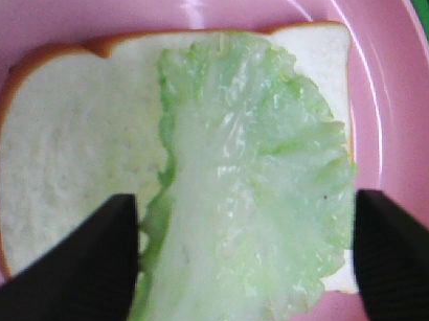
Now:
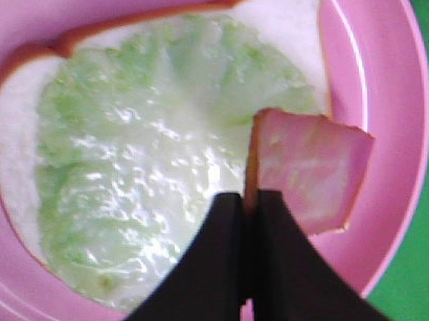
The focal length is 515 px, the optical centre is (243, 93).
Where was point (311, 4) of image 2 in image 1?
[342, 44]
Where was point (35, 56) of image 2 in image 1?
[66, 52]
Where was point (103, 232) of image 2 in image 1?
hidden
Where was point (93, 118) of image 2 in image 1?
[122, 127]
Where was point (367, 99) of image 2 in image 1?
[383, 153]
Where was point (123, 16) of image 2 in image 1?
[157, 30]
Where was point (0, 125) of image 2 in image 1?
[14, 124]
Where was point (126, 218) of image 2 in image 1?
hidden
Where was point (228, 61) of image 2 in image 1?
[265, 86]
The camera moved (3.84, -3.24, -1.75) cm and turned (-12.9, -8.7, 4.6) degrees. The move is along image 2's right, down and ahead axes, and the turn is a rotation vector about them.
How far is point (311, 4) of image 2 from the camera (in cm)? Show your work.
Same point in image 1: (342, 44)
Lens distortion: small
Corrected for the turn = (342, 44) rotated by (12.9, 8.7, -4.6) degrees = (424, -95)
Disparity in x = 424 - 311 = 113 px
Pixels from centre = 424 - 243 = 181 px
Depth = (focal length * move right - pixels from centre * move ahead) / disparity = (515 * 3.84 - 181 * (-1.75)) / 113 = (1977.6 - (-316.75)) / 113 = 2294.35 / 113 = 20.3 cm
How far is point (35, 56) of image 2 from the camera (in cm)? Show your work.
Same point in image 1: (66, 52)
Lens distortion: small
Corrected for the turn = (66, 52) rotated by (12.9, 8.7, -4.6) degrees = (137, -53)
Disparity in y = -53 - 56 = -109 px
Pixels from centre = -53 - 93 = -146 px
Depth = (focal length * move down - pixels from centre * move ahead) / disparity = (515 * (-3.24) - (-146) * (-1.75)) / (-109) = (-1668.6 - 255.5) / (-109) = -1924.1 / (-109) = 17.7 cm
